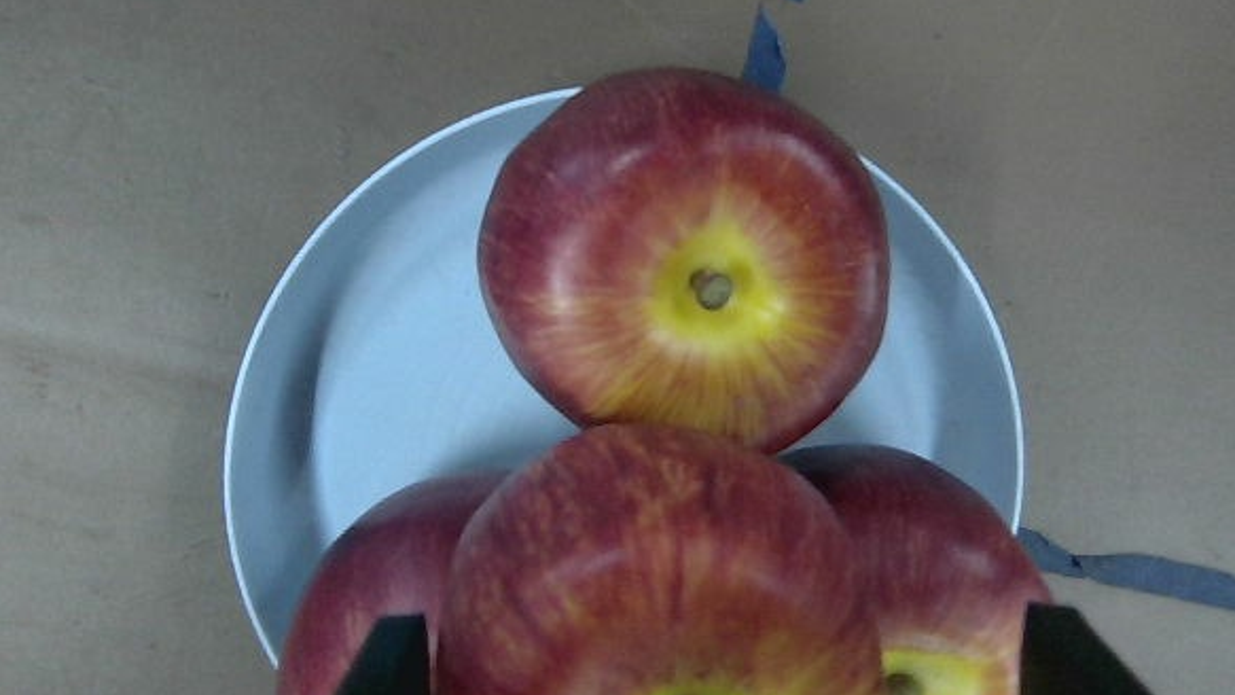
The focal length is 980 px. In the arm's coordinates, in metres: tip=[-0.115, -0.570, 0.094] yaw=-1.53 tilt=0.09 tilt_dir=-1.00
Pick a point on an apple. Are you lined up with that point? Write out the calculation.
Apple: at (681, 242)
Where the gripper would land: (719, 637)
Offset right in the picture ≈ -0.004 m
Offset up in the picture ≈ 0.064 m
Picture right, in the arm's axes = (cos(yaw), sin(yaw)) = (cos(-1.53), sin(-1.53)) = (0.041, -0.999)
Picture up, in the arm's axes = (-sin(yaw), cos(yaw)) = (0.999, 0.041)
Move = offset right · picture right + offset up · picture up = -0.004 · (0.041, -0.999) + 0.064 · (0.999, 0.041) = (0.064, 0.007) m
Target = tip + move = (-0.115, -0.570) + (0.064, 0.007) = (-0.051, -0.563) m
Length of the move = √(0.064² + 0.007²) = 0.064 m
Lined up (within 0.02 m)? 0.064 ≥ 0.02, so no
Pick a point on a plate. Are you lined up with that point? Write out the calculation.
Plate: at (380, 384)
Where the gripper would land: (719, 637)
Offset right in the picture ≈ -0.069 m
Offset up in the picture ≈ 0.031 m
Picture right, in the arm's axes = (cos(yaw), sin(yaw)) = (cos(-1.53), sin(-1.53)) = (0.041, -0.999)
Picture up, in the arm's axes = (-sin(yaw), cos(yaw)) = (0.999, 0.041)
Move = offset right · picture right + offset up · picture up = -0.069 · (0.041, -0.999) + 0.031 · (0.999, 0.041) = (0.028, 0.070) m
Target = tip + move = (-0.115, -0.570) + (0.028, 0.070) = (-0.087, -0.500) m
Length of the move = √(0.028² + 0.070²) = 0.075 m
Lined up (within 0.02 m)? 0.075 ≥ 0.02, so no
